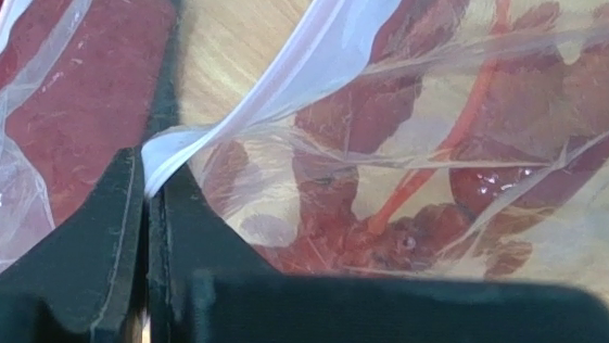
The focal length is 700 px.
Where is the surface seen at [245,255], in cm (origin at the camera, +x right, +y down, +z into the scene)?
(-0.8, 1.1, 9.2)

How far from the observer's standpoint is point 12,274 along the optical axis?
0.081 m

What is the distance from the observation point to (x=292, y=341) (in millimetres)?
34

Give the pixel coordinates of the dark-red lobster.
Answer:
(505, 186)

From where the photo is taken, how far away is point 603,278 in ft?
1.249

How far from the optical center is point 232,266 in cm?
8.7

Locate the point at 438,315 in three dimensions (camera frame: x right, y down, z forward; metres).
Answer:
(0.006, 0.007, 0.037)

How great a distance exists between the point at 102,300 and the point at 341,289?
44 mm

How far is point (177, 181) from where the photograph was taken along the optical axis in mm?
120

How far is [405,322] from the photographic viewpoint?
1.42 inches

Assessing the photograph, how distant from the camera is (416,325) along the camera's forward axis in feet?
0.118

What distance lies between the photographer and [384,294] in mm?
37
